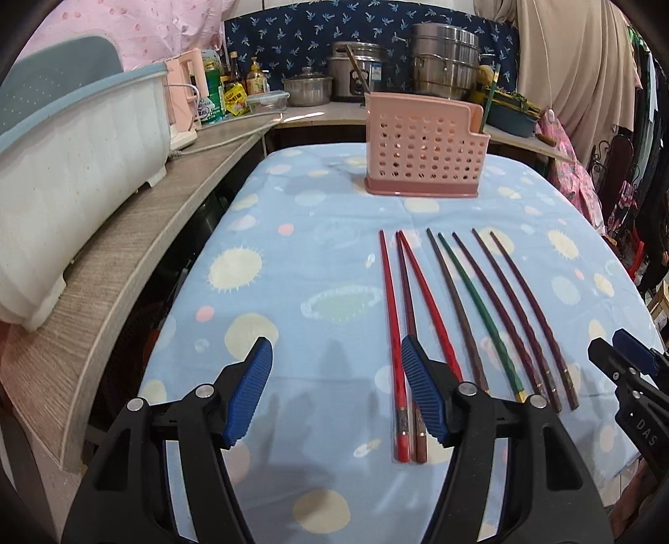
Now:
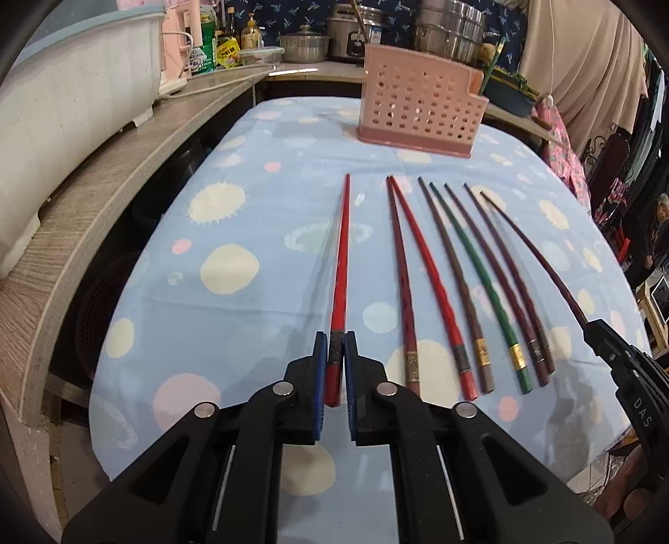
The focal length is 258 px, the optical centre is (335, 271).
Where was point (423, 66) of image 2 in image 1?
[423, 111]
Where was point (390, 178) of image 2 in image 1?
[399, 233]
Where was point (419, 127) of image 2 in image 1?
[425, 174]
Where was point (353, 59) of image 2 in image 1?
[357, 98]
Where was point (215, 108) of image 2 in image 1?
[226, 167]
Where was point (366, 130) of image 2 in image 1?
[374, 182]
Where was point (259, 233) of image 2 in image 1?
[276, 301]
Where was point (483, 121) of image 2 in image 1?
[488, 152]
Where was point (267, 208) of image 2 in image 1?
[283, 274]
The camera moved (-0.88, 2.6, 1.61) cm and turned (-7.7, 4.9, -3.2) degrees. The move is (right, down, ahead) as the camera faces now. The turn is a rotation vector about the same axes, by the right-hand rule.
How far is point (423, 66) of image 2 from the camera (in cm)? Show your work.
Same point in image 1: (423, 111)
Lens distortion: too large to triangulate
Estimated depth ≈ 23.6 cm
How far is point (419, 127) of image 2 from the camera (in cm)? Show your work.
Same point in image 1: (425, 174)
Lens distortion: too large to triangulate
Estimated depth ≈ 31.1 cm
